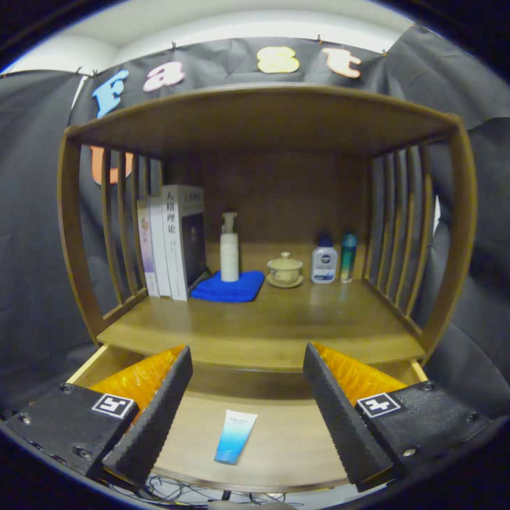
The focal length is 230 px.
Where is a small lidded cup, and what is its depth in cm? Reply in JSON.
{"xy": [285, 270], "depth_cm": 49.9}
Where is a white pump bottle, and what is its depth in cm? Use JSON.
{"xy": [229, 249], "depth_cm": 53.9}
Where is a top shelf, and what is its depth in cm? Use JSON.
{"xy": [266, 117], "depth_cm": 26.9}
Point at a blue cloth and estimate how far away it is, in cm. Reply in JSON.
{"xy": [229, 287], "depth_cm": 50.1}
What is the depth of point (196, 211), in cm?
50.6
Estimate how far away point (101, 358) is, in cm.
27.8
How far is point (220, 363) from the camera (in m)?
0.27
